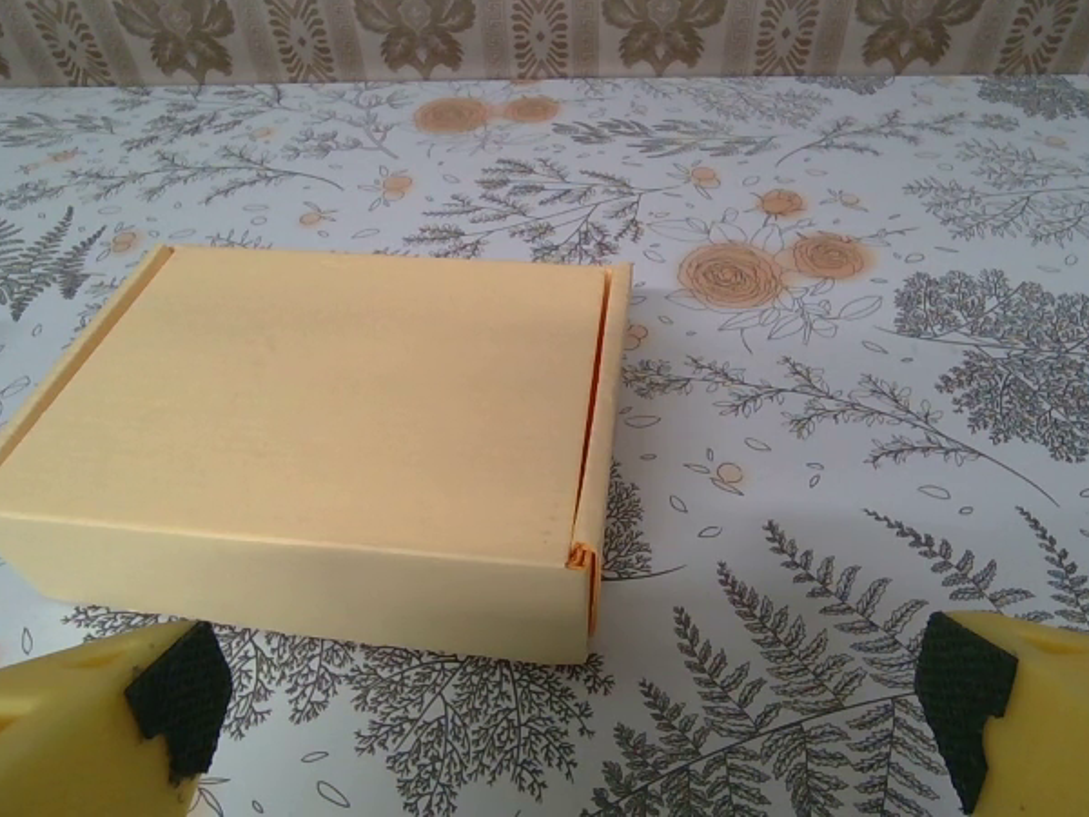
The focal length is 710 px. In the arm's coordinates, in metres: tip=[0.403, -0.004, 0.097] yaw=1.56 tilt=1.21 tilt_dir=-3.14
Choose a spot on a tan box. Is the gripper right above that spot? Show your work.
Tan box: pixel (325, 436)
Spot straight below the gripper: (585, 813)
Error right in the image ≈ -0.060 m
Error up in the image ≈ 0.071 m
Image right, in the arm's axes = (cos(yaw), sin(yaw)) = (cos(1.56), sin(1.56)) = (0.011, 1.000)
Image up, in the arm's axes = (-sin(yaw), cos(yaw)) = (-1.000, 0.011)
Move = error right × image right + error up × image up = -0.060 × (0.011, 1.000) + 0.071 × (-1.000, 0.011) = (-0.072, -0.059) m
Goal = tip + move = (0.403, -0.004) + (-0.072, -0.059) = (0.331, -0.063) m
Length of the move = √((-0.072)² + (-0.059)²) = 0.093 m
Lined up (within 0.02 m)? 0.093 ≥ 0.02, so no
